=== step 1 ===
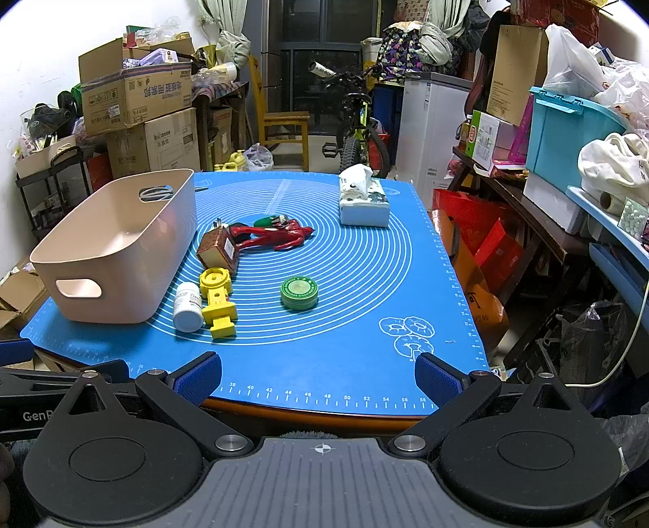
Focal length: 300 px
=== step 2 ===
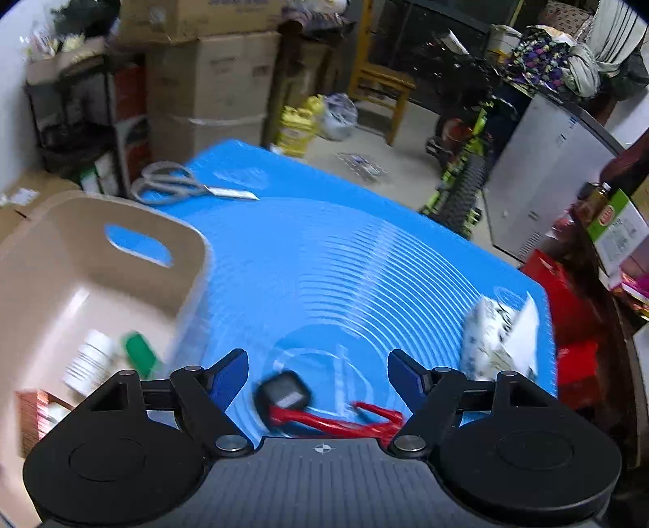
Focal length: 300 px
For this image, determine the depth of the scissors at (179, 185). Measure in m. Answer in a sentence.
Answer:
It's roughly 0.410 metres from the lens.
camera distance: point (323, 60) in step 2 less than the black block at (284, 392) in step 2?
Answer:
Nope
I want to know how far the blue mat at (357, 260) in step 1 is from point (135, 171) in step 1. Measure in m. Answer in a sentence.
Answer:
The distance is about 1.092 metres.
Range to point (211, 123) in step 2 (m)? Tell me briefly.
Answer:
Around 0.809 metres.
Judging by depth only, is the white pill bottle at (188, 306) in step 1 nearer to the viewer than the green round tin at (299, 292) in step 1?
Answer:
Yep
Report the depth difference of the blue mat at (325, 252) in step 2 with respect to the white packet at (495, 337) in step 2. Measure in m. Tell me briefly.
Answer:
Approximately 0.092 metres.
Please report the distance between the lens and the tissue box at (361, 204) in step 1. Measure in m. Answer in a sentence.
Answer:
The depth is 0.542 metres.
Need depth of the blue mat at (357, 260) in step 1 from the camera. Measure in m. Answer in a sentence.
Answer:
I'd estimate 0.480 metres.
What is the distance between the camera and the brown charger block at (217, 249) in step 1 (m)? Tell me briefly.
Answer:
0.396 metres, roughly.
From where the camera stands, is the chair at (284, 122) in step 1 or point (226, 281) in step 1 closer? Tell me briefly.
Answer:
point (226, 281) in step 1
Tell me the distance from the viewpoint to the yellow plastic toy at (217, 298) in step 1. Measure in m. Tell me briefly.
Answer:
0.369 metres.
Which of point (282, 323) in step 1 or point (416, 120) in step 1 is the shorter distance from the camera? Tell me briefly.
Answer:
Point (282, 323) in step 1.
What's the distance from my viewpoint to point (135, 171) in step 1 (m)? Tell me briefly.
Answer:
Roughly 1.023 metres from the viewpoint.
